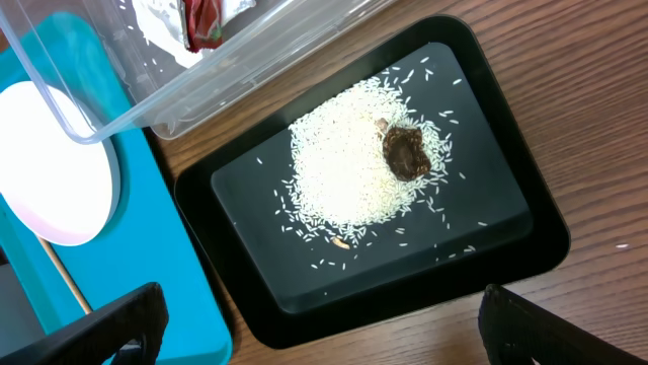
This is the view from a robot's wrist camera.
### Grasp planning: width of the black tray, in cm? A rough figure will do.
28

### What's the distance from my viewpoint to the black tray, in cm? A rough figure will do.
33

